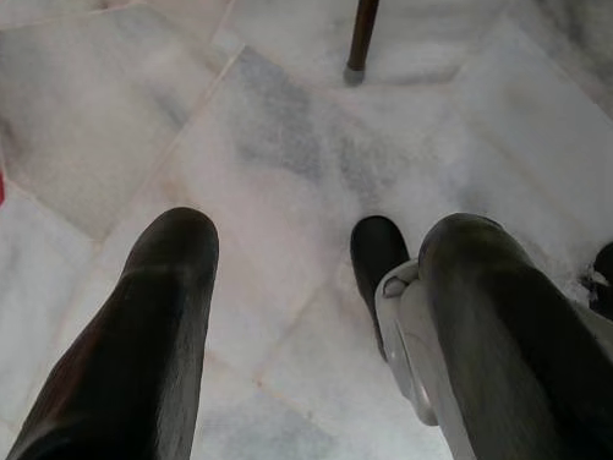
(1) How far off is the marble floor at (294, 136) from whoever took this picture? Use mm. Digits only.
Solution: 642
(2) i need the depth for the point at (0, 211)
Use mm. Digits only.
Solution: 669
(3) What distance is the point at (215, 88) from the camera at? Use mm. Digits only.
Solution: 645
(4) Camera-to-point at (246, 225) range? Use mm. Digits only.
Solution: 650
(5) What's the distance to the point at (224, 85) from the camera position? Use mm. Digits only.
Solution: 644
